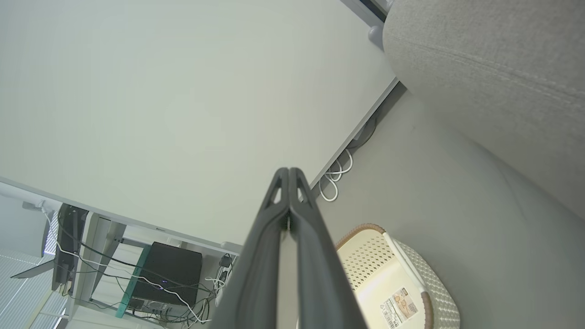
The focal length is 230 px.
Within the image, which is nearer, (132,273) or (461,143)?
(461,143)

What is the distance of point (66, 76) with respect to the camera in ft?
1.779

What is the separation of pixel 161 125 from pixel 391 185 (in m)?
0.691

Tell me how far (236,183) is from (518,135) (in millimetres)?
732

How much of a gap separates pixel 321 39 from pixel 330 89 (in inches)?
5.45

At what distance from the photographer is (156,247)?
1.848 meters

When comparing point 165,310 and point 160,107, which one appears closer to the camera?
point 160,107

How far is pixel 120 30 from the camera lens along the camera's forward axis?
0.514 m

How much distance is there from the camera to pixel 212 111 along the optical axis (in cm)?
65.0

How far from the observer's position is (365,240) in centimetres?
49.4

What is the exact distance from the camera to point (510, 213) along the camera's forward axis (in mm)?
385

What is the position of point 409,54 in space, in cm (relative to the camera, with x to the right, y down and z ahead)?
(16.5, -15.1, 30.4)

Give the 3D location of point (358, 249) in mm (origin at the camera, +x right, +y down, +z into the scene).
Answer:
(158, 202, 513)

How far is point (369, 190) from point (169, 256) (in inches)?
73.73

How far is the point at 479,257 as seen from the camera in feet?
1.310

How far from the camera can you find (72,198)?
729 mm

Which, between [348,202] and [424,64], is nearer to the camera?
[424,64]
